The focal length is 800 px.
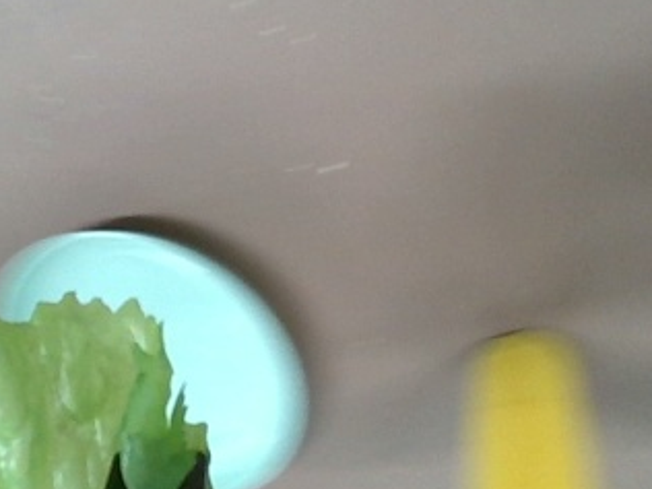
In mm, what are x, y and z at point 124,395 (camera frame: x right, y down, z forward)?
(-39, 29, 153)

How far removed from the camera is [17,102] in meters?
0.444

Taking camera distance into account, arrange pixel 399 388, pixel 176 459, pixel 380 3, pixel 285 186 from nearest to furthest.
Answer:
pixel 176 459, pixel 380 3, pixel 285 186, pixel 399 388

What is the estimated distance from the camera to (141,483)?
0.464 ft

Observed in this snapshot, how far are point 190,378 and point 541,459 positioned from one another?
0.754ft

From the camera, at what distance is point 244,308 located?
1.513 ft

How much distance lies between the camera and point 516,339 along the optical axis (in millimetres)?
435

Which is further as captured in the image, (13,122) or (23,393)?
(13,122)

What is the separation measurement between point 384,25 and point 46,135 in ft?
0.679

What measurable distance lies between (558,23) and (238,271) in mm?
214

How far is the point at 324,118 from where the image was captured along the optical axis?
1.344 ft

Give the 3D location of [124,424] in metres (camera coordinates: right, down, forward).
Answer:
(-0.038, 0.034, 0.149)

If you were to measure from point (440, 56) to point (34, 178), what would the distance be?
0.249m

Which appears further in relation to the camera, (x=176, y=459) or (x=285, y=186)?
(x=285, y=186)

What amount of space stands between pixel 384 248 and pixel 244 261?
82mm

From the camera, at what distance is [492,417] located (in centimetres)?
39.6

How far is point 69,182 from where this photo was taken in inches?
18.20

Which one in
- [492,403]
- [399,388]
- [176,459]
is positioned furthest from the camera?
[399,388]

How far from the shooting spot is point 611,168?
391mm

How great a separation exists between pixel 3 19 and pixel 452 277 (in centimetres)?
28.5

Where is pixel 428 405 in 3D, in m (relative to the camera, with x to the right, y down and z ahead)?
(0.057, 0.093, 0.477)

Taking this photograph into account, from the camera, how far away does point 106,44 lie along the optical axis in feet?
1.365

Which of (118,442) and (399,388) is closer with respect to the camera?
(118,442)
